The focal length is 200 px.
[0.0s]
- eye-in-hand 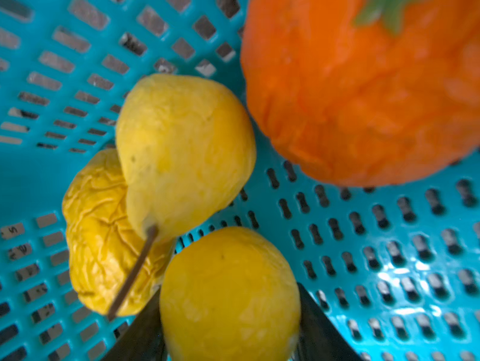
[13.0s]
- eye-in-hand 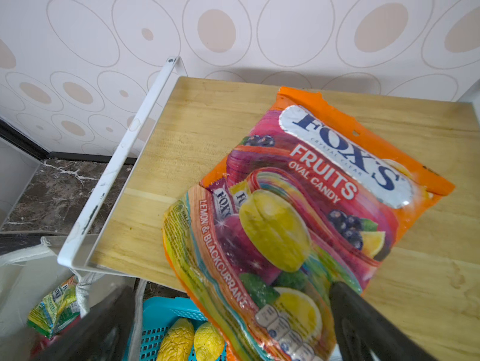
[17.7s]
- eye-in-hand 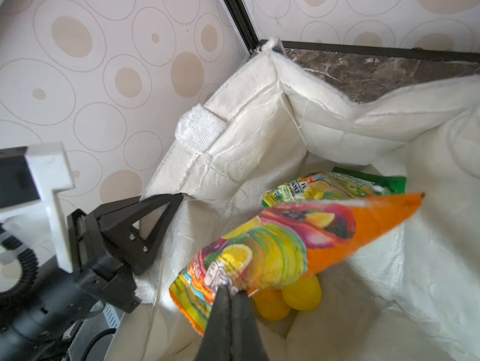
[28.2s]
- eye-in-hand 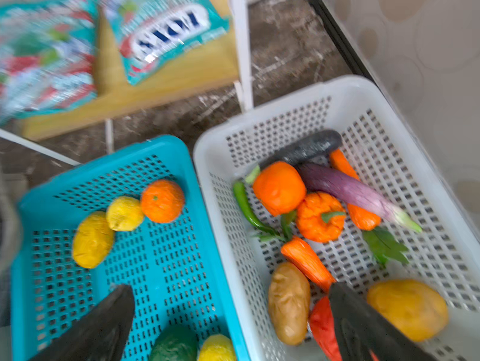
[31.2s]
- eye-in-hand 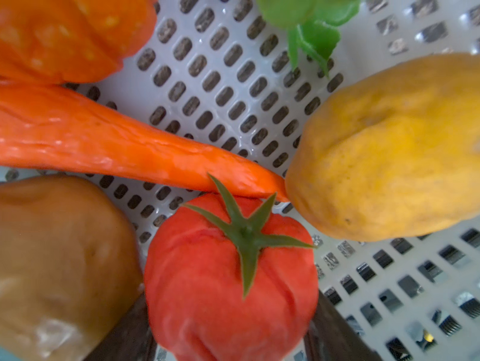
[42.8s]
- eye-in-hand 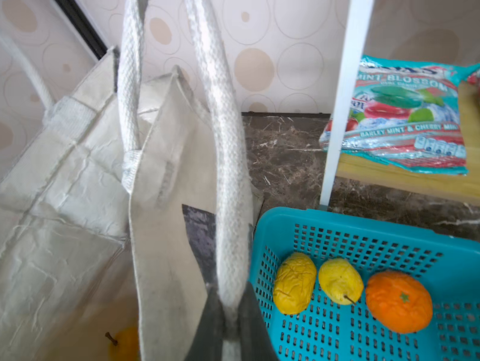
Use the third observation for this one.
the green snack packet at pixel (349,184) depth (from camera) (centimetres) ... 26.6
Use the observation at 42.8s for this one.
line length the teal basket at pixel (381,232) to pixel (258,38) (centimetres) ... 42.7
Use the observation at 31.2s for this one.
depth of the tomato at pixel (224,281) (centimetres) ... 6.5
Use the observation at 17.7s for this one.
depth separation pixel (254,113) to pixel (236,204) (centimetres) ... 13.9
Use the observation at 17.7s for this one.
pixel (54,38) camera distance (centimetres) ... 33.0
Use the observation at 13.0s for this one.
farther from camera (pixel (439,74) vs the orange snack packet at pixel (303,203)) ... pixel (439,74)
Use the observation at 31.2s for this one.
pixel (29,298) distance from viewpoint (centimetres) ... 6.4
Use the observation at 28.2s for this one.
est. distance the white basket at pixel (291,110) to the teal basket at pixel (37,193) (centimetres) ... 38.0
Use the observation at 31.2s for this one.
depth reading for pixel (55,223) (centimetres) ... 7.4
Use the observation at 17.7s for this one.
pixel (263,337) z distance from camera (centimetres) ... 30.2
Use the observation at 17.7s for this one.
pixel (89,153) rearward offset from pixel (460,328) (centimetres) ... 28.2
